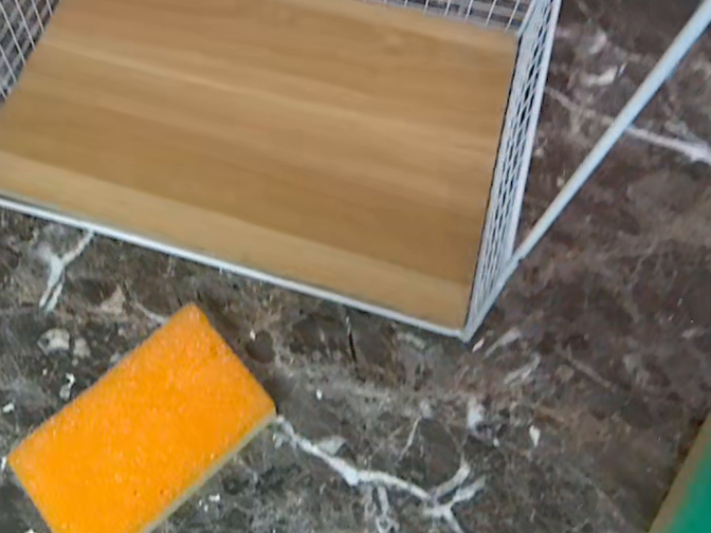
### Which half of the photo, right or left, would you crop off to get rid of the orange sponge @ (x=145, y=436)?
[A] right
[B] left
[B] left

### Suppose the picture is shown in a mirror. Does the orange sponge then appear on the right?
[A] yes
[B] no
[A] yes

